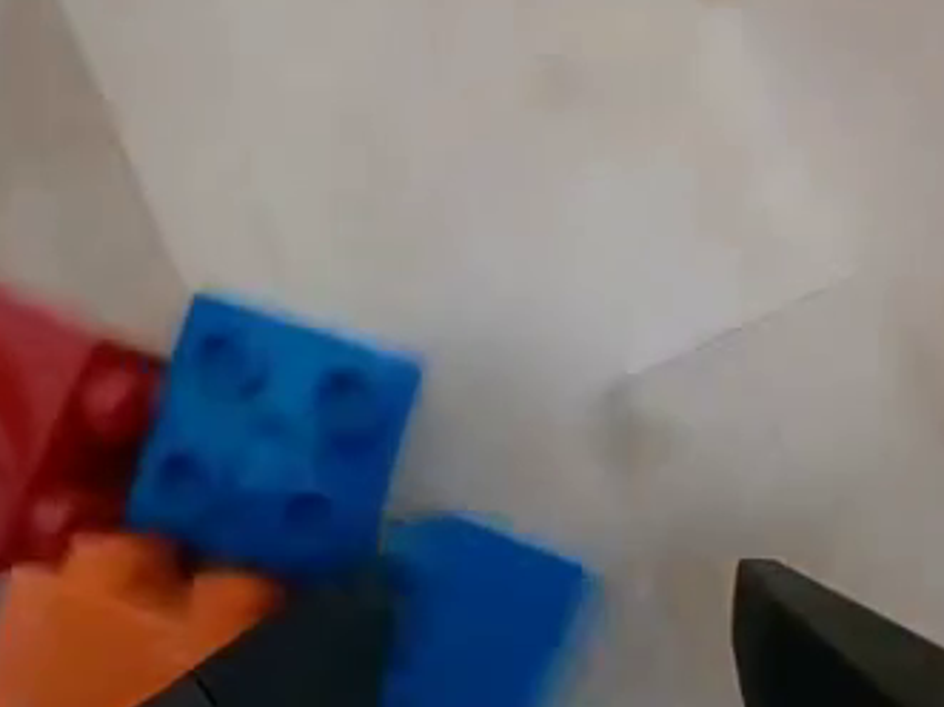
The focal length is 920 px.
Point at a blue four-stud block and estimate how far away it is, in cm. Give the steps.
Position in the image: (278, 431)
Endpoints: (240, 563), (307, 327)
Size in pixels = √((307 - 240)² + (563 - 327)²) = 245 px
Real size ≈ 3.2 cm
Distance = focal length · real size / size in pixels = 920 · 3.2 / 245 = 12.0 cm
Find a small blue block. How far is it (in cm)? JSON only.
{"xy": [474, 665], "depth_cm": 11.0}
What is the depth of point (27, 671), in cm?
10.7
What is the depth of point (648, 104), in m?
0.141
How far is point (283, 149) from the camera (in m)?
0.141
